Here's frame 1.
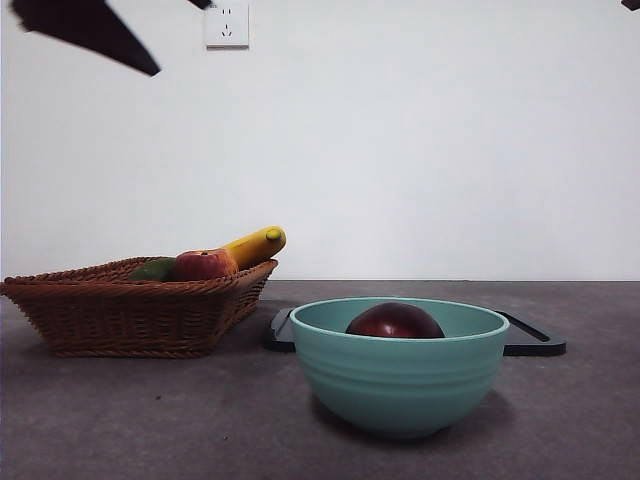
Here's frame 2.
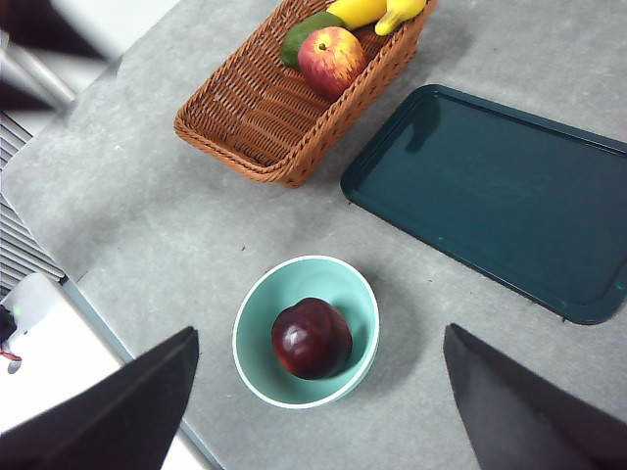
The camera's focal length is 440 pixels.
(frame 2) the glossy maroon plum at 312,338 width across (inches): 2.4
